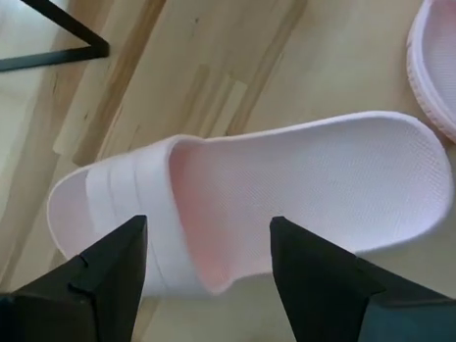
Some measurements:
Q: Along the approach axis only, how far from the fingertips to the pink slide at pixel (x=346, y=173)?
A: 0.077 m
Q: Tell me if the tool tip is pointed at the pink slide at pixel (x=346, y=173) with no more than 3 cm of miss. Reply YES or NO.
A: NO
